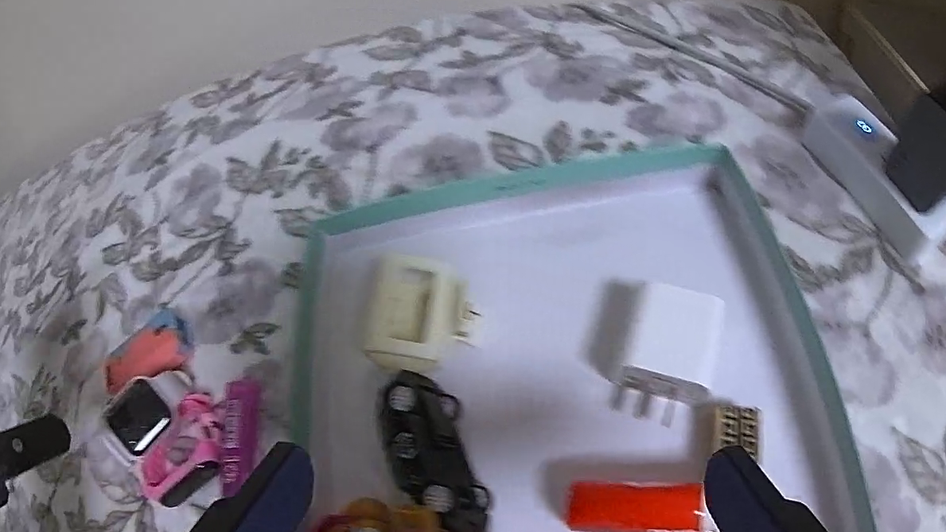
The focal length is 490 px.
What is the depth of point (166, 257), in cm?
30.6
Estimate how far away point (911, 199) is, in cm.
20.4
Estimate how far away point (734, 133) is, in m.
0.282
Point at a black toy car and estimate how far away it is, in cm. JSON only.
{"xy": [433, 448], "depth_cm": 18.4}
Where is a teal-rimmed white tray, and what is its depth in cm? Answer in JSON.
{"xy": [321, 348], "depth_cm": 23.8}
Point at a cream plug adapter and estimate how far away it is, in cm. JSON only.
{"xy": [409, 320], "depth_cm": 21.7}
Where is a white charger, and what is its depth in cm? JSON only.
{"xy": [663, 348], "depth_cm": 19.0}
